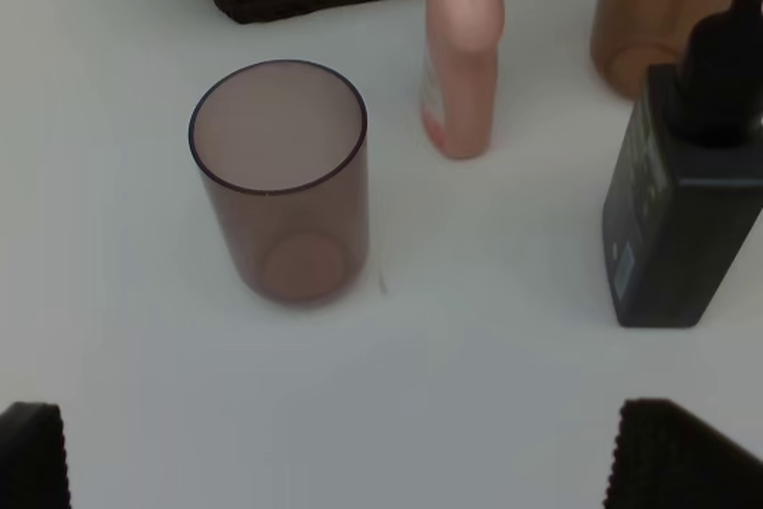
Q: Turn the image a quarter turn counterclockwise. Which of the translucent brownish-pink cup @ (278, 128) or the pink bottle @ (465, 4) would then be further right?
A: The translucent brownish-pink cup
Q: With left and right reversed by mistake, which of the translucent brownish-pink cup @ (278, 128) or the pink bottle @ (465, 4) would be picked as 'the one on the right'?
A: The translucent brownish-pink cup
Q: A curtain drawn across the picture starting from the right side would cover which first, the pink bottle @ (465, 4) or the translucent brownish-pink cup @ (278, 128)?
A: The pink bottle
